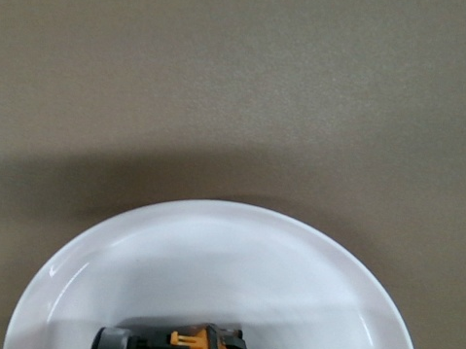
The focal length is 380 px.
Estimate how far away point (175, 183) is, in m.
0.168
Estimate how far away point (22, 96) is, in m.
0.165
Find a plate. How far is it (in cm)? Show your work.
Location: (228, 264)
Endpoints: (9, 327), (405, 327)
Apparent span = 405 - 9 = 396 px
True span ~ 17.2 cm
Depth = focal length * true span / apparent span = 380 * 17.2 / 396 = 16.5 cm
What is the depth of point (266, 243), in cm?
16.5
